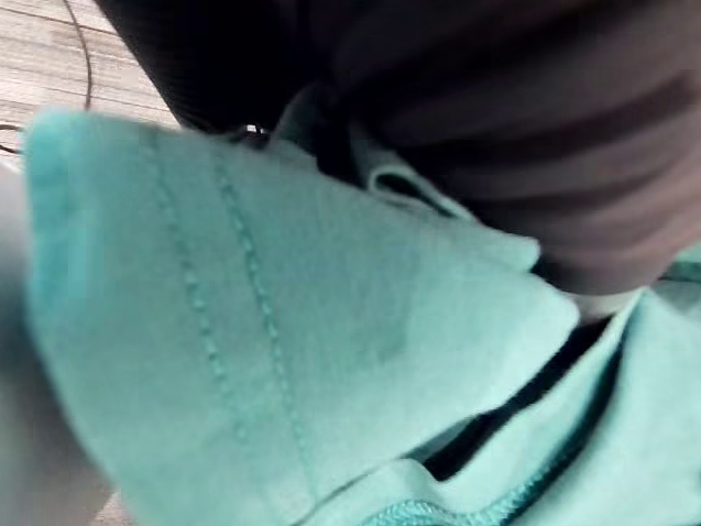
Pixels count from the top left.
Operator: Is the spot at pixel (584, 179) nearer than 9 centimetres to the camera or not? Reply YES or NO.
Robot: YES.
Operator: Is the spot at pixel (284, 188) nearer than 2 centimetres to the camera or not? Reply YES or NO.
Robot: NO.
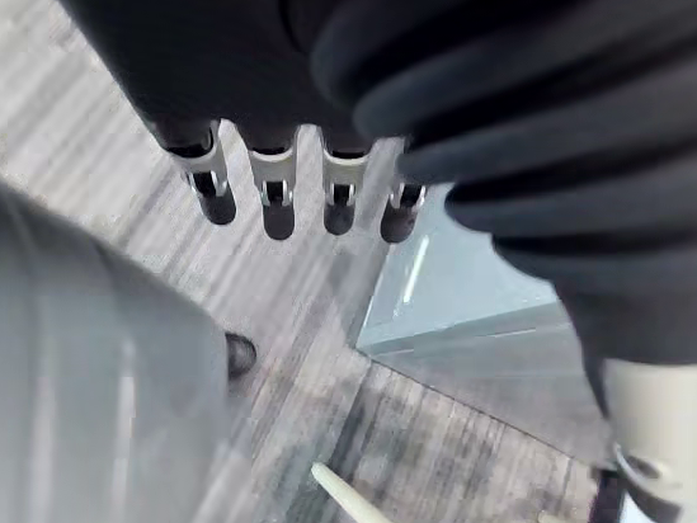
Operator: Is the spot at pixel (197, 521) nearer than 20 centimetres to the camera or not? Reply YES or NO.
Robot: NO.
Operator: Is the spot at pixel (276, 311) nearer than 120 centimetres to the camera or not? Reply YES or NO.
Robot: YES.
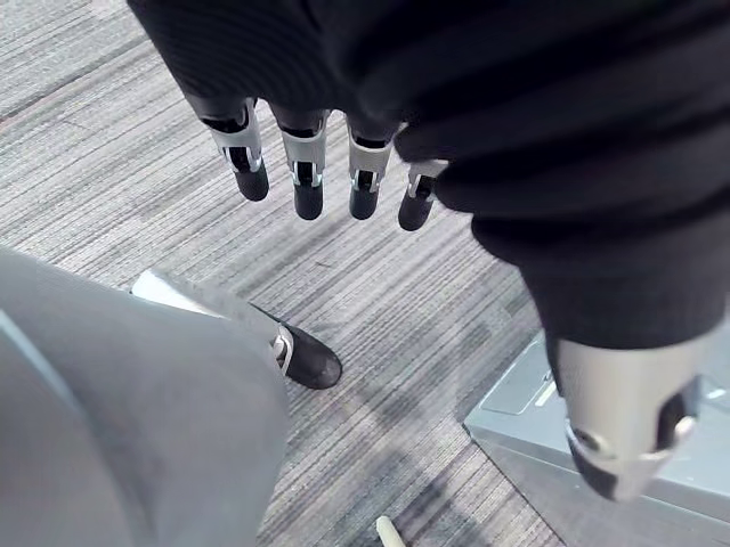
Operator: Is the spot at pixel (363, 522) nearer than 90 centimetres to the camera or not? Reply YES or NO.
Robot: YES.
Operator: Is the spot at pixel (699, 68) nearer than 2.7 centimetres to the camera or not? Reply YES or NO.
Robot: NO.
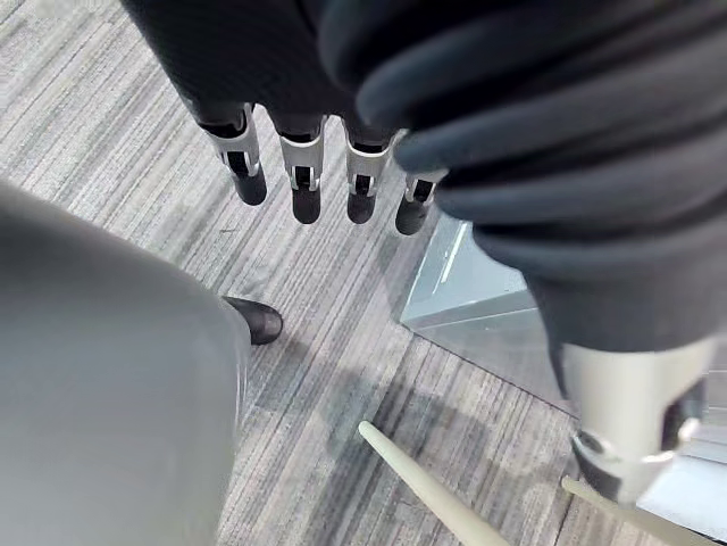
Operator: Is the spot at pixel (294, 337) nearer than 77 centimetres to the camera or not? Reply YES or NO.
Robot: YES.
Operator: Is the spot at pixel (297, 466) nearer than 70 centimetres to the camera or not? Reply YES or NO.
Robot: YES.
